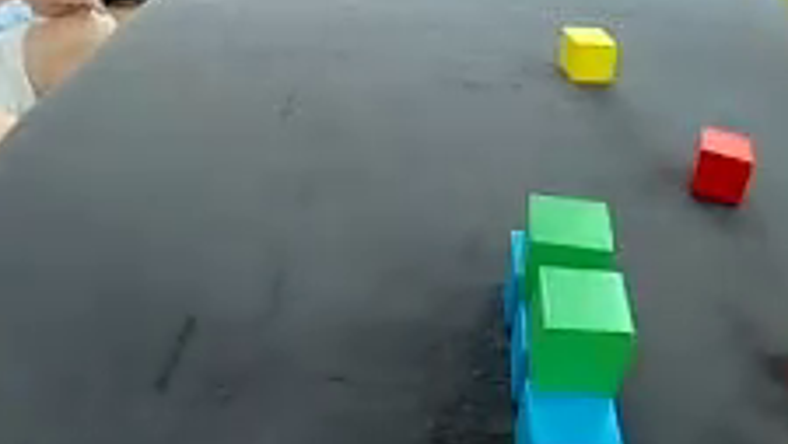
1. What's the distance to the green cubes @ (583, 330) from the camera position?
Roughly 22.4cm from the viewpoint.
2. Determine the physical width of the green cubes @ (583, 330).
Roughly 3.2cm.
